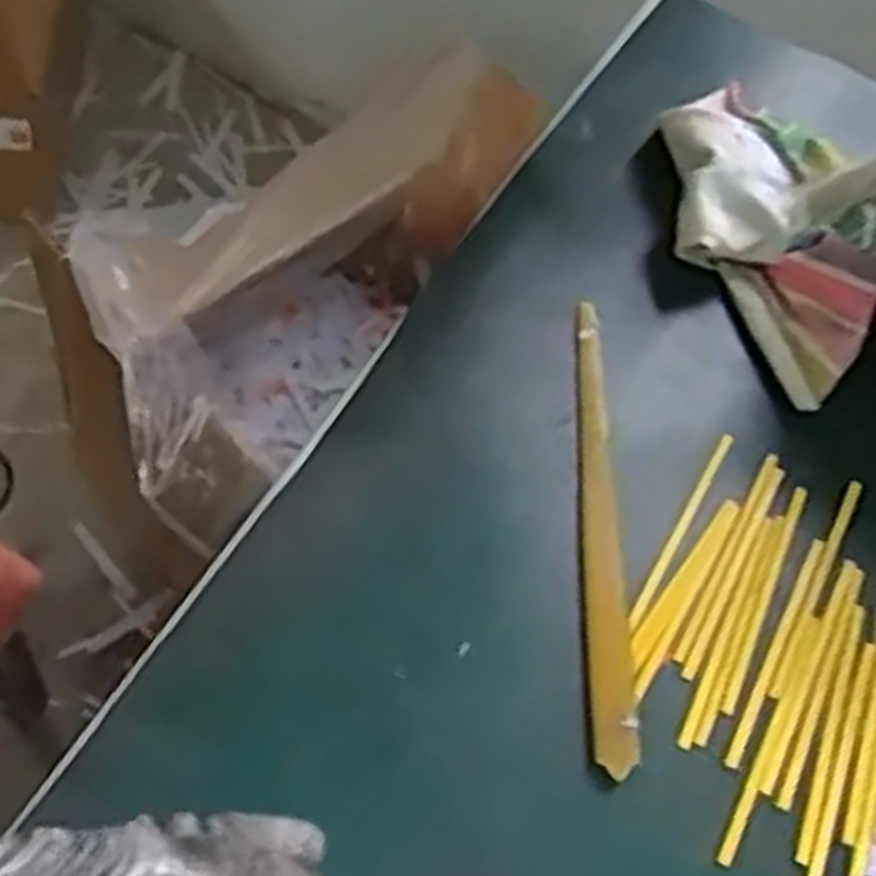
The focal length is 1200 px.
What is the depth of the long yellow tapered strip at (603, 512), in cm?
50.0
